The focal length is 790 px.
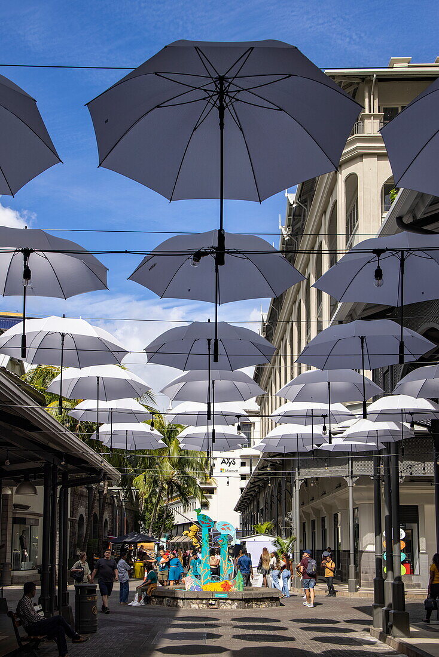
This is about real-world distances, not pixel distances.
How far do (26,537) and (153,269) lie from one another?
80.7 ft

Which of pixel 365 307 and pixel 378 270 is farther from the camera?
pixel 365 307

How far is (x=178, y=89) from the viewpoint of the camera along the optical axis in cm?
880

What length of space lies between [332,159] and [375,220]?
22259mm

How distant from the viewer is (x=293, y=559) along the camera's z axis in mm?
36500

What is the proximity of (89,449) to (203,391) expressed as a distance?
21.4 ft

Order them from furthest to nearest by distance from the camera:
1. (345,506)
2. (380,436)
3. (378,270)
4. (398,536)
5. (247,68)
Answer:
(345,506)
(380,436)
(398,536)
(378,270)
(247,68)

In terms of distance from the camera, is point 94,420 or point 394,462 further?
point 94,420

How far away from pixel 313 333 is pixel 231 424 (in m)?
11.5

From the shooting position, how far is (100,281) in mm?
14766

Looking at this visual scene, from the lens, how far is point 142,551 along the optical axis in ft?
155

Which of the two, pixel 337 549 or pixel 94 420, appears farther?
pixel 337 549

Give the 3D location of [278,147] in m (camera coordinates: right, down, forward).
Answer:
(0.70, -2.17, 9.39)

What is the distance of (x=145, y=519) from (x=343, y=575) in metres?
29.3

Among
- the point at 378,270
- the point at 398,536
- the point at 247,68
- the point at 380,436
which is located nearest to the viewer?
the point at 247,68

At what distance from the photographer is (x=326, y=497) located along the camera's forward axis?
128 feet

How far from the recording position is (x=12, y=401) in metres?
11.2

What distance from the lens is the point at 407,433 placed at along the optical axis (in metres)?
21.9

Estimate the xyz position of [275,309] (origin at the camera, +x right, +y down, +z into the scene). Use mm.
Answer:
(4228, -1470, 59375)

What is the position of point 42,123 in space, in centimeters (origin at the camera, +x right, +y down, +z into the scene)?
(-202, -233, 894)

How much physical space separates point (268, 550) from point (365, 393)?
18.8 metres

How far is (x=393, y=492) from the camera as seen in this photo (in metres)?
18.1

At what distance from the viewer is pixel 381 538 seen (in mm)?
21641
